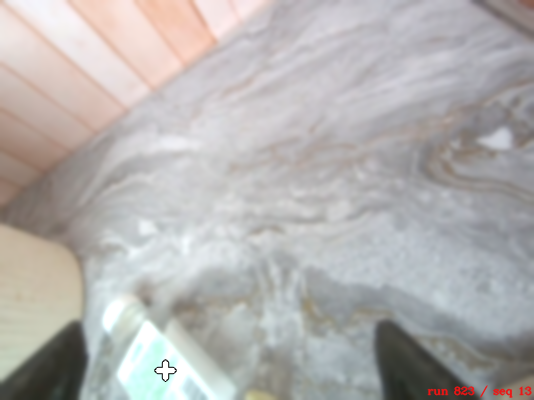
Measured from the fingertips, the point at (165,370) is 0.188 m away.
